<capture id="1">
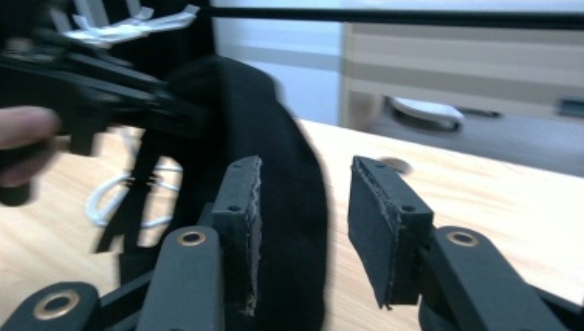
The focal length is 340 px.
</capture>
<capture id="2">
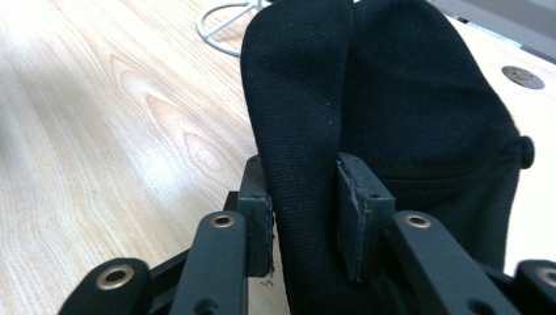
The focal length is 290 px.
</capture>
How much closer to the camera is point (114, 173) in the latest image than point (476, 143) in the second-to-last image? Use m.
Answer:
1.39 meters
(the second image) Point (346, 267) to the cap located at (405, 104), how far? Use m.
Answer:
0.10 meters
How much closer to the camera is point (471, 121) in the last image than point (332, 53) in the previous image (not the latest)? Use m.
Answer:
1.25 meters
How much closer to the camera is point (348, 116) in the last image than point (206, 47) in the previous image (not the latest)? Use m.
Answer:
1.48 meters
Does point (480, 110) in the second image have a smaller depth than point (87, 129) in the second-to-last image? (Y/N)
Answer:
Y
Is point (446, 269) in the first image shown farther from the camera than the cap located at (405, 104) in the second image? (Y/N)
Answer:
N
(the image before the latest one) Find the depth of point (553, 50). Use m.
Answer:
1.07 meters
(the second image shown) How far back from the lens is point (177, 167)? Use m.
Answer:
0.20 meters
